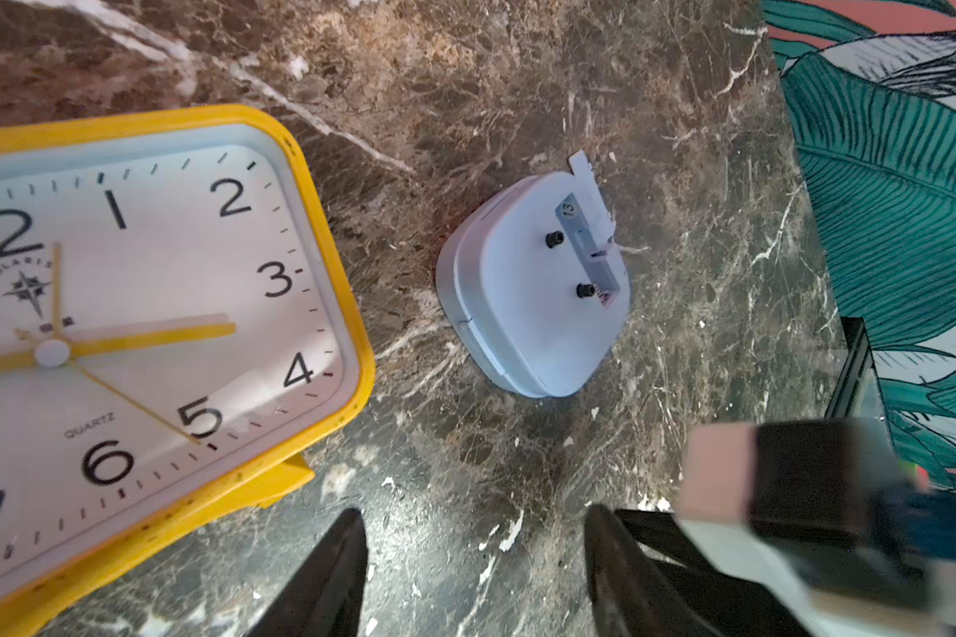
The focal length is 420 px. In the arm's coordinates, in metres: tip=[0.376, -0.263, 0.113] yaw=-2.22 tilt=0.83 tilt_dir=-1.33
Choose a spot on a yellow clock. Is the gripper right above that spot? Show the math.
Yellow clock: pixel (100, 344)
Spot straight below the gripper: (340, 452)
Offset right in the image ≈ -0.076 m
Offset up in the image ≈ 0.039 m
Image right, in the arm's axes = (cos(yaw), sin(yaw)) = (cos(-2.22), sin(-2.22)) = (-0.605, -0.797)
Image up, in the arm's axes = (-sin(yaw), cos(yaw)) = (0.797, -0.605)
Move = offset right × image right + offset up × image up = -0.076 × (-0.605, -0.797) + 0.039 × (0.797, -0.605) = (0.077, 0.037) m
Target = tip + move = (0.376, -0.263) + (0.077, 0.037) = (0.453, -0.226) m
Distance to move = √(0.077² + 0.037²) = 0.085 m
Lined up (within 0.02 m)? 0.085 ≥ 0.02, so no
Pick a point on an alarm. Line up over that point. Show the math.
Alarm: pixel (534, 285)
Spot straight below the gripper: (340, 452)
Offset right in the image ≈ 0.071 m
Offset up in the image ≈ 0.067 m
Image right, in the arm's axes = (cos(yaw), sin(yaw)) = (cos(-2.22), sin(-2.22)) = (-0.605, -0.797)
Image up, in the arm's axes = (-sin(yaw), cos(yaw)) = (0.797, -0.605)
Move = offset right × image right + offset up × image up = 0.071 × (-0.605, -0.797) + 0.067 × (0.797, -0.605) = (0.010, -0.097) m
Target = tip + move = (0.376, -0.263) + (0.010, -0.097) = (0.386, -0.360) m
Distance to move = √(0.010² + (-0.097)²) = 0.098 m
Lined up before the move (within 0.02 m)? 0.098 ≥ 0.02, so no
